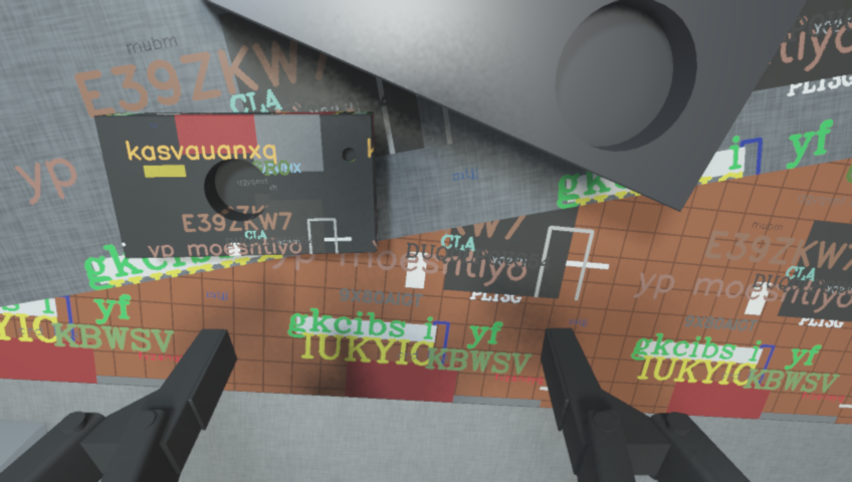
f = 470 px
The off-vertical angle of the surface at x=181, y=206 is 90 deg.
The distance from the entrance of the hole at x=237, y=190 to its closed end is 11 millimeters.
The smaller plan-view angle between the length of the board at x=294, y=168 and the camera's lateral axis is 0 deg.
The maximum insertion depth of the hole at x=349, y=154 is 3 millimeters.
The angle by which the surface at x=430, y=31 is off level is 0 deg.
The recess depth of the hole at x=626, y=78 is 11 millimeters.
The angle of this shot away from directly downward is 19 deg.
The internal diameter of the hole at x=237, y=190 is 23 millimeters.
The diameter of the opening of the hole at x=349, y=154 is 5 millimeters.
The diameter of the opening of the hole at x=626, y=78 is 38 millimeters.
